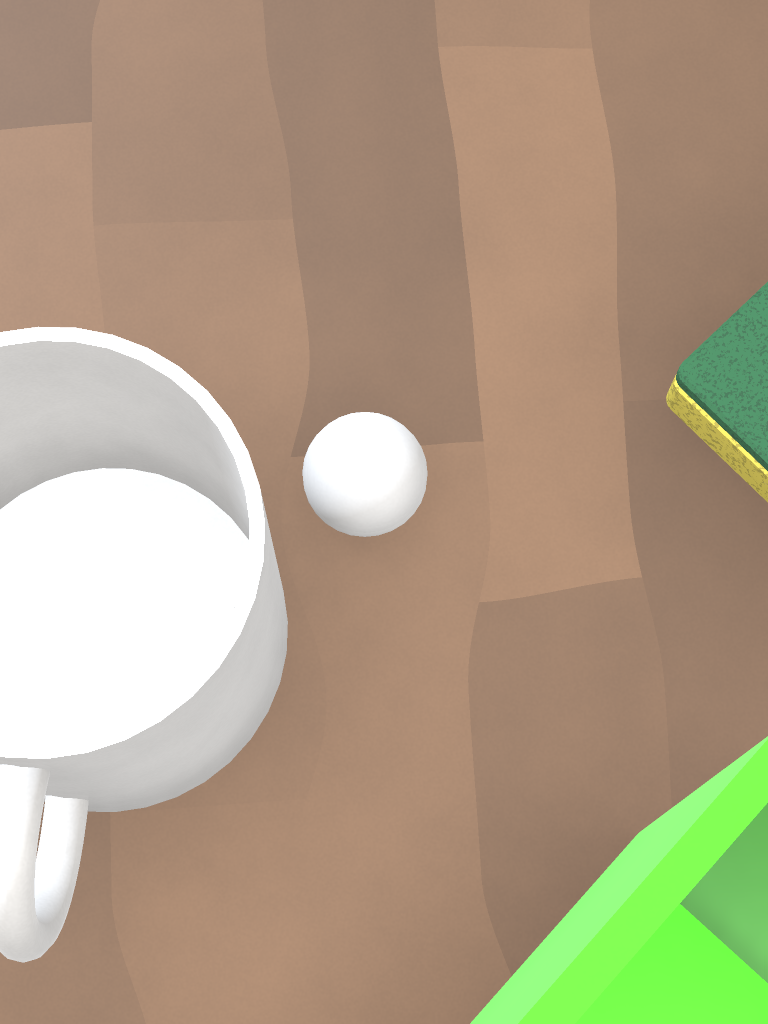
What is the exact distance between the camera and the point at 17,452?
0.46 m

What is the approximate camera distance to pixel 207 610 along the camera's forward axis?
0.48 m

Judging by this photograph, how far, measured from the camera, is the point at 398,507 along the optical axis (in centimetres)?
47.1

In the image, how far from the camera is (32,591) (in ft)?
1.59

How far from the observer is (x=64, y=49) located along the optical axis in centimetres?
52.5

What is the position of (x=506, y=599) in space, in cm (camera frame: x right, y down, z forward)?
(3.0, 2.1, 48.9)

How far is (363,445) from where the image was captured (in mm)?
468

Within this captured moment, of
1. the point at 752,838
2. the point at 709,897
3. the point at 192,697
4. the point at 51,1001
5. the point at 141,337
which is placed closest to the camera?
the point at 752,838

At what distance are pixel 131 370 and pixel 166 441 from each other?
4.9 centimetres

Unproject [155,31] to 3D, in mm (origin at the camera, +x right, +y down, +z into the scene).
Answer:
(-60, -126, 526)

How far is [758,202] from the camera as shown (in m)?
0.52

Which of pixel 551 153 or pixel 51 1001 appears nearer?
pixel 51 1001

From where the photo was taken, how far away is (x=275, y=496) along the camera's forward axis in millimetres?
495

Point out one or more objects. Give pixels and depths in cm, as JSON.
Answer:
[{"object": "mug", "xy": [118, 603], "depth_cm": 48.4}]

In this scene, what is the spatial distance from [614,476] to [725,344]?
0.04 m

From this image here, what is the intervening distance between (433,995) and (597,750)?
6.9 centimetres

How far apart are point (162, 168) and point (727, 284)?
14.7cm

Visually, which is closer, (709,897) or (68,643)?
(709,897)
